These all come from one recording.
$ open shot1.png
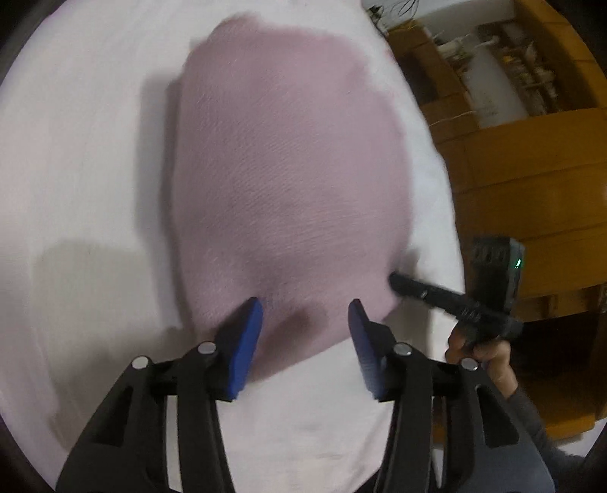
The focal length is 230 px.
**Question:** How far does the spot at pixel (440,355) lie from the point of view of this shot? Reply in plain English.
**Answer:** The spot at pixel (440,355) has a depth from the camera of 0.378 m.

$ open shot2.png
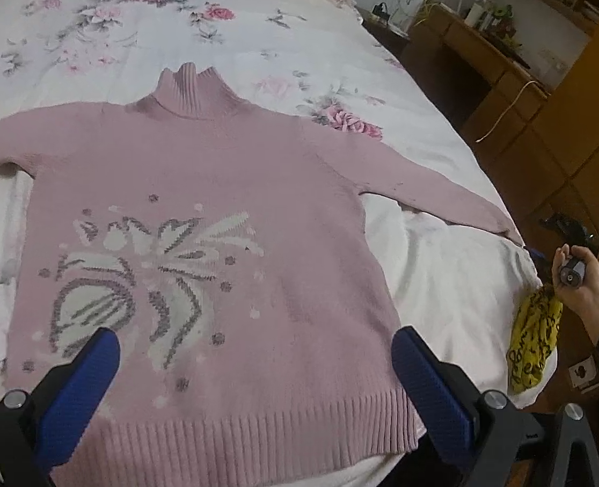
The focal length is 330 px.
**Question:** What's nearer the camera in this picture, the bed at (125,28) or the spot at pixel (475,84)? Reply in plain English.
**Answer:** Of the bed at (125,28) and the spot at pixel (475,84), the shallower in depth is the bed at (125,28).

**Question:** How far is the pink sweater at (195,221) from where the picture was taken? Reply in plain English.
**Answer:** From the lens, the pink sweater at (195,221) is about 0.363 m away.

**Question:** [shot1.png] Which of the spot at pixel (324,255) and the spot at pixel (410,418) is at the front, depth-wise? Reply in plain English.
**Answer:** Of the spot at pixel (324,255) and the spot at pixel (410,418), the lower depth value goes to the spot at pixel (410,418).

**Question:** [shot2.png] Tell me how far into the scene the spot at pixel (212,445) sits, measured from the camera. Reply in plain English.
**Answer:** Along the camera's viewing axis, the spot at pixel (212,445) is 0.245 m out.

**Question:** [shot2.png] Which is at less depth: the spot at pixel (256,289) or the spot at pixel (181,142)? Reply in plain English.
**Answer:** Comparing the spot at pixel (256,289) and the spot at pixel (181,142), the smaller distance from the camera belongs to the spot at pixel (256,289).

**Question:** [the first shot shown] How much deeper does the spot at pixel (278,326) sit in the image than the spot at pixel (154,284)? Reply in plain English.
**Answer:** Along the depth axis, the spot at pixel (278,326) lies beyond the spot at pixel (154,284) by 0.039 m.

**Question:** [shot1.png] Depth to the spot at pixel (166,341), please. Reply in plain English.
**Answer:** The z-distance from the camera to the spot at pixel (166,341) is 0.101 m.

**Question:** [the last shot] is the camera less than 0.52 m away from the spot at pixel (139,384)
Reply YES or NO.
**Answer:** YES

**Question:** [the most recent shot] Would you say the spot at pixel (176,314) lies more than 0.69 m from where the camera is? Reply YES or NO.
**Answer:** NO

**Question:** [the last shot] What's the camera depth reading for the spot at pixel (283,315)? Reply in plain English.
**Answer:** The spot at pixel (283,315) lies at roughly 0.336 m from the camera.

